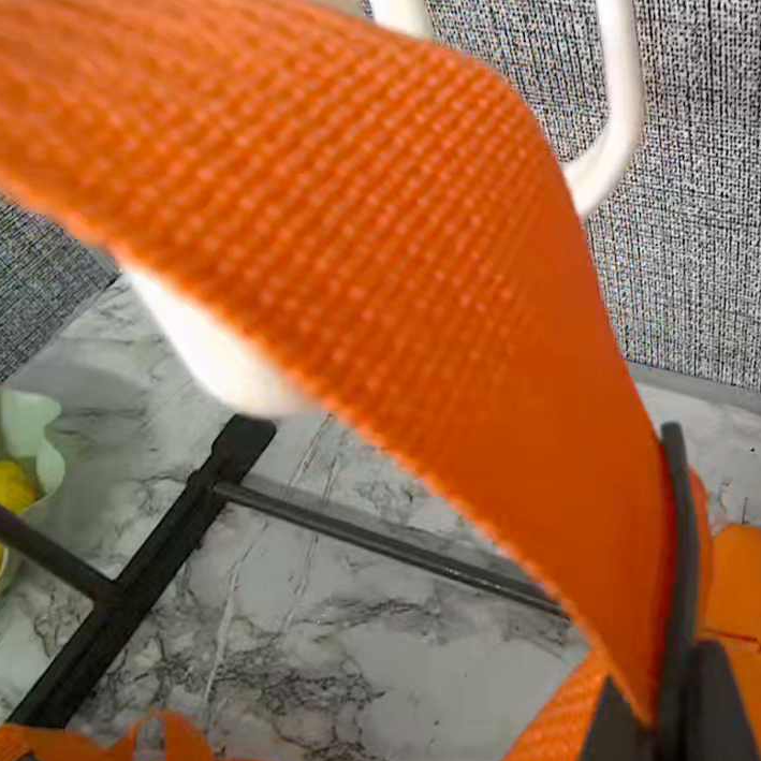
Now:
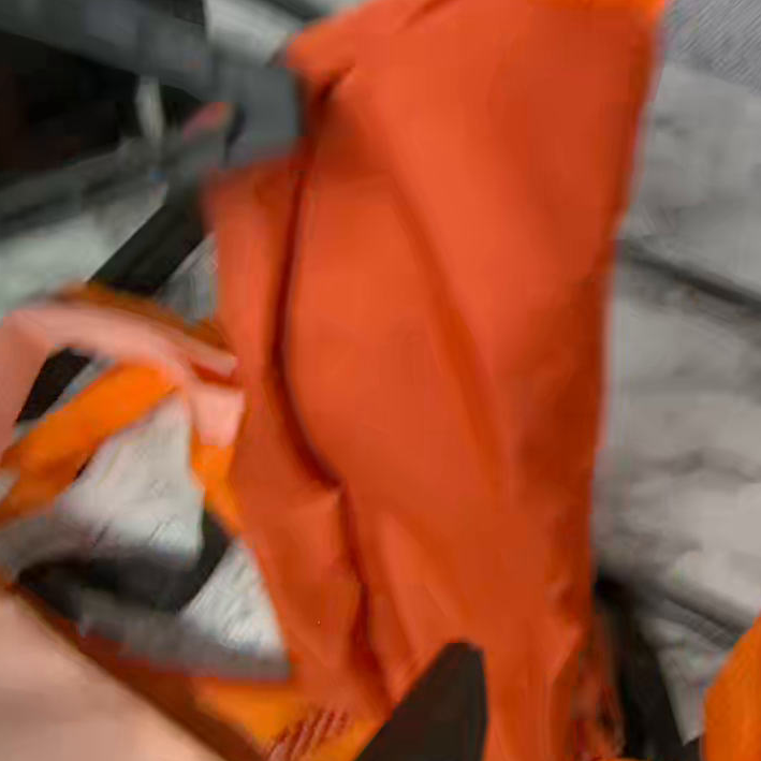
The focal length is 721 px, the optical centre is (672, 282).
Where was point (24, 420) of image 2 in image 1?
out of view
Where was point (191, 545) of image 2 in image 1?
out of view
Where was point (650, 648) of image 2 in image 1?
out of view
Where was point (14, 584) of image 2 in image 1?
out of view
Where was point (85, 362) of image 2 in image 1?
out of view
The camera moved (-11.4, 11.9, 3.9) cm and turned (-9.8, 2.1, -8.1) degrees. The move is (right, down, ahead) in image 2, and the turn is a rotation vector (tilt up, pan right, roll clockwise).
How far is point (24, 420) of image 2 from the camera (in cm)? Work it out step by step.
In image 1: out of view, so can't triangulate
Depth by eye ≈ 40.8 cm
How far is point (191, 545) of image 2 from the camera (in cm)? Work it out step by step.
In image 1: out of view, so can't triangulate
Depth by eye ≈ 39.7 cm
